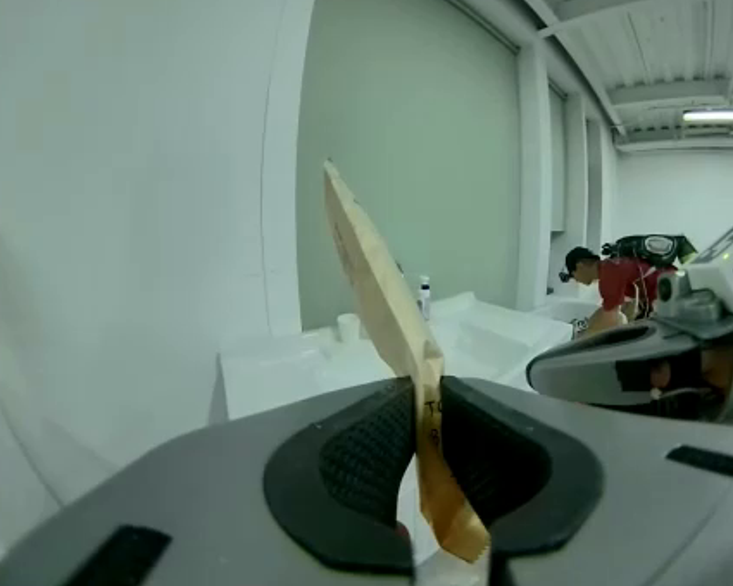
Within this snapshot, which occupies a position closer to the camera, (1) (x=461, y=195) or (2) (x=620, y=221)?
(1) (x=461, y=195)

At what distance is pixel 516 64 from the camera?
4.099 feet

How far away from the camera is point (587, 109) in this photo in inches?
68.00

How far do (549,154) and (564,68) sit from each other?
1.063m

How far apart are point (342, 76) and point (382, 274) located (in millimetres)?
1032

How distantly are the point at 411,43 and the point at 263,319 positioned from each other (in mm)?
1297

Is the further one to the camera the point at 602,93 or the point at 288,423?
the point at 602,93

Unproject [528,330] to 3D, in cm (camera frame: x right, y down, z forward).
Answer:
(57.0, 14.9, 81.4)

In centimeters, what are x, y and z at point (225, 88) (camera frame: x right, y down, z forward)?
(-38.5, -48.9, 52.1)

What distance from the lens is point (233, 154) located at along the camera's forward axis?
1.913 feet

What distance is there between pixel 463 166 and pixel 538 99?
0.945m

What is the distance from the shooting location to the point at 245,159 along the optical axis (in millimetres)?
602

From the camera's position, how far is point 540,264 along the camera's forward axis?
4.958ft

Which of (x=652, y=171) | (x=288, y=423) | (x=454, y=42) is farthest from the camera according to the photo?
(x=652, y=171)

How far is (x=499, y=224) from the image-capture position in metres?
1.404

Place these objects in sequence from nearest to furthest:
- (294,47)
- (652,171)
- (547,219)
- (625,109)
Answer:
(294,47) → (547,219) → (625,109) → (652,171)

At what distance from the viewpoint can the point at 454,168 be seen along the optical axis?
1140 mm

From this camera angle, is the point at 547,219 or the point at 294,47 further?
the point at 547,219

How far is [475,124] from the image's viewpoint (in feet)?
3.801

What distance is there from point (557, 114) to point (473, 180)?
163.9cm

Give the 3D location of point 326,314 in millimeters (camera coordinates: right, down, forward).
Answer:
(-143, 78, 954)

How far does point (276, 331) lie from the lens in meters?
0.737

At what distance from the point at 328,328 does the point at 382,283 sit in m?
0.861
